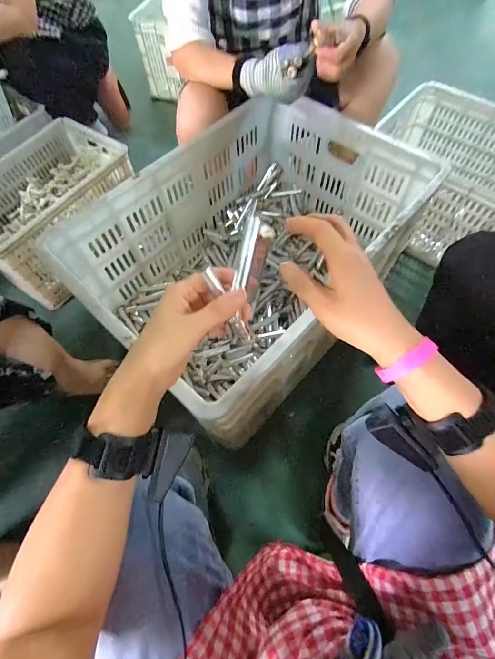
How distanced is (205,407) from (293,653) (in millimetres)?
268

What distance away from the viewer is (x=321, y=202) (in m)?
0.906

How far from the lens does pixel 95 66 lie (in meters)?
1.106

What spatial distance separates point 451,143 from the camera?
101.7 centimetres

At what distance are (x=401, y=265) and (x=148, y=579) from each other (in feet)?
3.269

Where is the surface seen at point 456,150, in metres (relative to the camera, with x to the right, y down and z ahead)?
(0.651, -0.561, 1.022)

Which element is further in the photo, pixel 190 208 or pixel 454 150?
pixel 454 150

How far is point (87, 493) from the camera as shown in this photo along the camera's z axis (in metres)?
0.261

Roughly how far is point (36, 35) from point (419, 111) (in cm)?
111.8

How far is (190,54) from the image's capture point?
27.38 inches

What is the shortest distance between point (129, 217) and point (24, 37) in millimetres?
720

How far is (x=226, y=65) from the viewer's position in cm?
72.5

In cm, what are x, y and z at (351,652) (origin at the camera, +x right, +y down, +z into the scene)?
(9.9, 30.8, 31.2)

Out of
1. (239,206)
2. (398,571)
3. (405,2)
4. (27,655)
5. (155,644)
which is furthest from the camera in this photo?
(405,2)

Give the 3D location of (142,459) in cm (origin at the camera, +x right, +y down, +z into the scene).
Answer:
(-9.2, 11.4, 28.7)

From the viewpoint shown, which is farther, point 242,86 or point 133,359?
point 242,86

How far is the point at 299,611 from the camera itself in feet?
1.182

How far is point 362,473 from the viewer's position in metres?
0.396

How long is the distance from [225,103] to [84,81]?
641 millimetres

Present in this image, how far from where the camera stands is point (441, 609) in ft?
1.041

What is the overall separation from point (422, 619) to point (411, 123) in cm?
122.7

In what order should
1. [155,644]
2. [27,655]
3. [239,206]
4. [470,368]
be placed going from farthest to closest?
[239,206] > [470,368] > [155,644] > [27,655]

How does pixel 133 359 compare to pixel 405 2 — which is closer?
pixel 133 359
